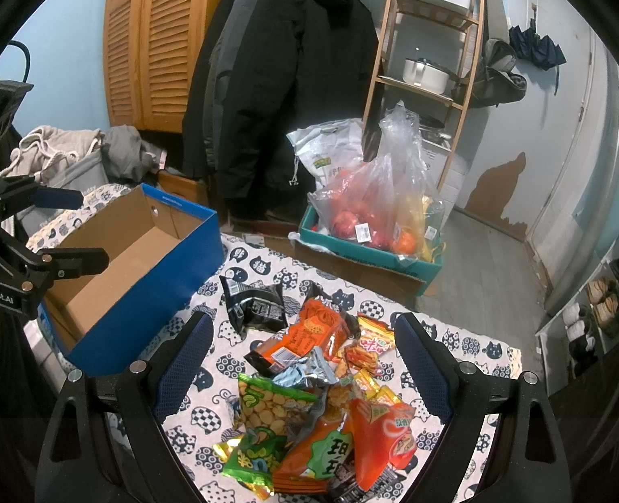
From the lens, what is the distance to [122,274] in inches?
15.24

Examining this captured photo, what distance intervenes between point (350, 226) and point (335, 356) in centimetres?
30.1

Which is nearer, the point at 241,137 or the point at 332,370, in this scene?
the point at 332,370

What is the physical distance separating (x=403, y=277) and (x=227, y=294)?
41.3 centimetres

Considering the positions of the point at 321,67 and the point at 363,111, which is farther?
the point at 363,111

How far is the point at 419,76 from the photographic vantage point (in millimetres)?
551

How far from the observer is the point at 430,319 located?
385mm

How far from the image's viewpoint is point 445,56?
626 millimetres

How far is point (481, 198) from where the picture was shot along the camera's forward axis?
1.356m

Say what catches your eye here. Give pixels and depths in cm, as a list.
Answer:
- black packet [255, 305]: 33.9 cm
- green packet [271, 404]: 20.7 cm
- orange packet [303, 336]: 30.1 cm

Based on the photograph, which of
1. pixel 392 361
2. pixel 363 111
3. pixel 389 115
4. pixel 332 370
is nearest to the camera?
pixel 332 370

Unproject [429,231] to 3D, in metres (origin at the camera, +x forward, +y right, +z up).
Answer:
(0.551, 0.288, 0.048)

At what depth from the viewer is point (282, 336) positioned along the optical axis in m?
0.314

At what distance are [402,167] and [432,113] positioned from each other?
1.841 feet

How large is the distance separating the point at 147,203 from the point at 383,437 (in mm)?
574

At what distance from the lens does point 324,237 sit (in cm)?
55.9

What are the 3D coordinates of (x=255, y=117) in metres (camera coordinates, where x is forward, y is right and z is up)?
(0.543, -0.132, 0.329)

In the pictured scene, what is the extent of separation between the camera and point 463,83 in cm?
55.1
